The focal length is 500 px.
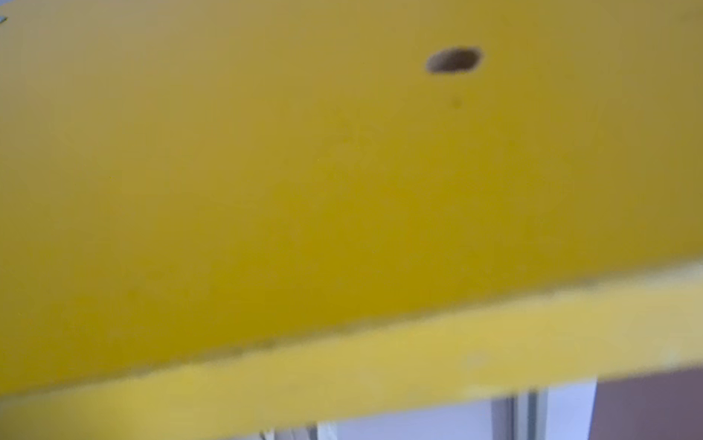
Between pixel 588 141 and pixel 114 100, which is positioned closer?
pixel 588 141

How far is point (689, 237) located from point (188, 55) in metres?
0.080

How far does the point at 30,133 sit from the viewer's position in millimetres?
85

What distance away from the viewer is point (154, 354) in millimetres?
43

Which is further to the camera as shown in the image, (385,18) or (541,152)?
(385,18)

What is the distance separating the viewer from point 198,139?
0.223 feet

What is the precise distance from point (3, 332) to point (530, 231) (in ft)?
0.174

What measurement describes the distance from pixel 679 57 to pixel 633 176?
0.059 feet

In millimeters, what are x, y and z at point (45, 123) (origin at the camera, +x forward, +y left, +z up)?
(87, 60, 18)

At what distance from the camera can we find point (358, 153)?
58 mm

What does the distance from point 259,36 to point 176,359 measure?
0.064m

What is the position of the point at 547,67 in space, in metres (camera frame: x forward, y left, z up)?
(0.062, -0.020, 0.016)

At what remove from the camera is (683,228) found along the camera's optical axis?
4.4 cm

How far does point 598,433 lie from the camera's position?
18.19 inches

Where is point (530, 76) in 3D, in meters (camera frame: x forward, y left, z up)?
(0.061, -0.018, 0.015)

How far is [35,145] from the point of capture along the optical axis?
0.263 feet

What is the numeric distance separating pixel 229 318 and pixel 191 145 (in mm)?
31

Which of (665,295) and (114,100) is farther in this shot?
(114,100)

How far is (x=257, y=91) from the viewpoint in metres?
0.075

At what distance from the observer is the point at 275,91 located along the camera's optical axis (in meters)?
0.073

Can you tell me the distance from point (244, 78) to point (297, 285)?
0.044 m
